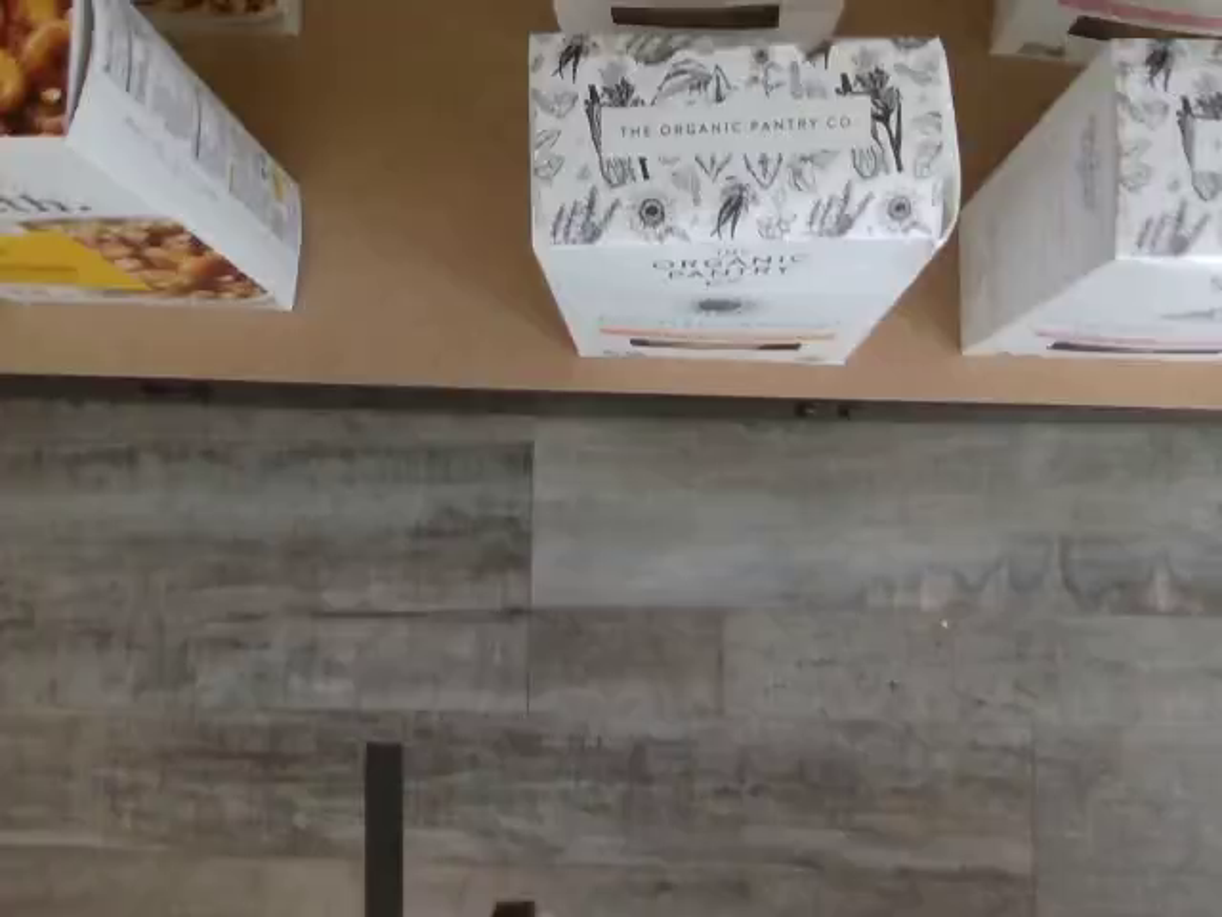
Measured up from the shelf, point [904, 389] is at 0 millimeters.
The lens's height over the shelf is 512 millimeters.
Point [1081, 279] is 152 millimeters above the shelf.
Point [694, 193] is 185 millimeters above the shelf.
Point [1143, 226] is 181 millimeters above the shelf.
